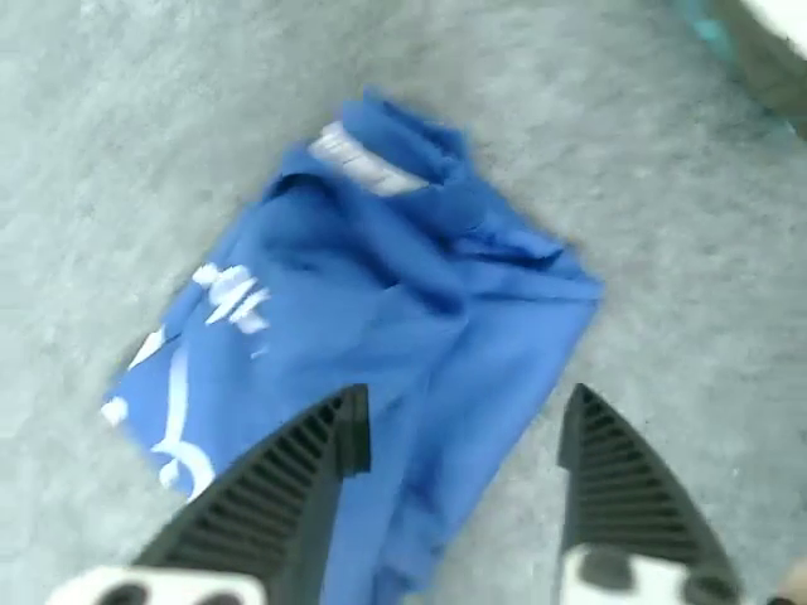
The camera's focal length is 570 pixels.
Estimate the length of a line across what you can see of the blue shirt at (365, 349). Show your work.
Actual size: about 13.8 cm
Opposite edges: (219, 238), (505, 456)
Size in pixels = sqrt((505 - 219)^2 + (456 - 238)^2) = 360 px
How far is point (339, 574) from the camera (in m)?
0.208
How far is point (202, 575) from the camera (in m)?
0.076
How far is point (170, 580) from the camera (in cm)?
7.4
